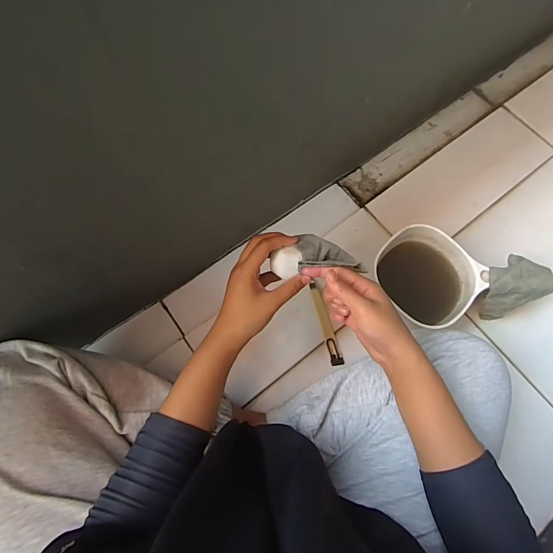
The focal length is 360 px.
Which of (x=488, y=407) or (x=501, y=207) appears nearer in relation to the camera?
(x=488, y=407)

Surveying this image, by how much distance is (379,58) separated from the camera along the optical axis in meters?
0.478

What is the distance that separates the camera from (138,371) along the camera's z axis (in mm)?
495

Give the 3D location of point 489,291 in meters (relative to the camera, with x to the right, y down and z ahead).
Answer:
(0.310, 0.021, 0.511)

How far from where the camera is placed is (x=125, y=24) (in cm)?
35.5

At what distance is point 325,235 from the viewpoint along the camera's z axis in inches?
25.94

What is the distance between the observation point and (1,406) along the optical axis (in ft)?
1.397

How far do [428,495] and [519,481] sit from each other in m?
0.294

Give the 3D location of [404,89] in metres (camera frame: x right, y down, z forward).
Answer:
(0.210, -0.307, 0.577)

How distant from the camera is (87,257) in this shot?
458 mm

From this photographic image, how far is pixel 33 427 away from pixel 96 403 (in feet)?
0.204

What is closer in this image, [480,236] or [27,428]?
[27,428]

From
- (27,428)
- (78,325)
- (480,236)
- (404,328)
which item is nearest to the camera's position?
(404,328)

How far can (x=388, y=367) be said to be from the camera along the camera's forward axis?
0.382 meters

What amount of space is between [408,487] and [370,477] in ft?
0.129

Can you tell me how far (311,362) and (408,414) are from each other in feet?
0.767

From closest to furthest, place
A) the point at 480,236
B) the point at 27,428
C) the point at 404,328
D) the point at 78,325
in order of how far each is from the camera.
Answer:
the point at 404,328, the point at 27,428, the point at 78,325, the point at 480,236

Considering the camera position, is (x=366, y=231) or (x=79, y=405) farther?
(x=366, y=231)

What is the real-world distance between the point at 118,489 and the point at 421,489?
29.7cm

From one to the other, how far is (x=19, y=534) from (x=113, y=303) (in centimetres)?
29.4

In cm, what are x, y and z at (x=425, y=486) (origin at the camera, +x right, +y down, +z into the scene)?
(15.4, 21.5, 37.3)

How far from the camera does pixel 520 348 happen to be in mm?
611

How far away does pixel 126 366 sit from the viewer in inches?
19.62
